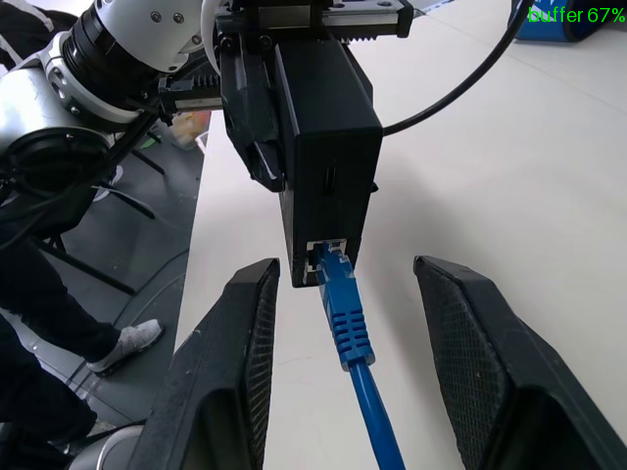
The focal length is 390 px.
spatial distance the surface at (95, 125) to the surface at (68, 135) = 0.016m.
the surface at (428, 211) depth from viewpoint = 0.286m.
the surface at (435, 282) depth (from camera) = 0.087m.
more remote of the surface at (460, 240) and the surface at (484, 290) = The surface at (460, 240).
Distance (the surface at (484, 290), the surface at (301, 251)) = 0.061m.
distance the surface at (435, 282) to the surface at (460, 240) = 0.187m.
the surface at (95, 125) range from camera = 0.234m.
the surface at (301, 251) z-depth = 0.122m.
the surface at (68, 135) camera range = 0.225m.
